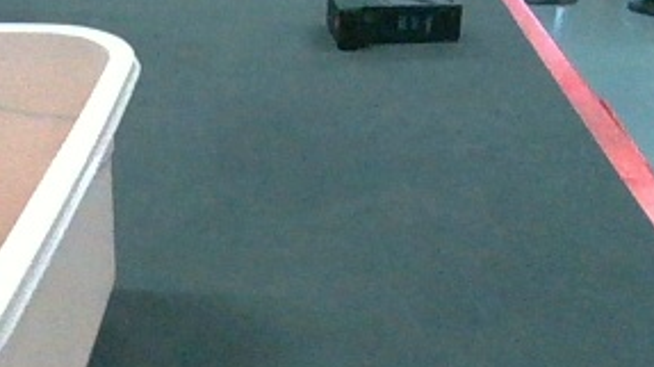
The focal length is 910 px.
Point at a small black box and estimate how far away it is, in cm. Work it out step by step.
Pixel: (381, 14)
Endpoints: (327, 19), (459, 19)
Size in the image = 459 - 327 = 132 px
Physical size ~ 14.5 cm
Depth = focal length * physical size / size in the image = 910 * 14.5 / 132 = 100.0 cm
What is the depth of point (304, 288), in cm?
56.1
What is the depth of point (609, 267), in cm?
58.3
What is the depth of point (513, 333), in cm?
51.9
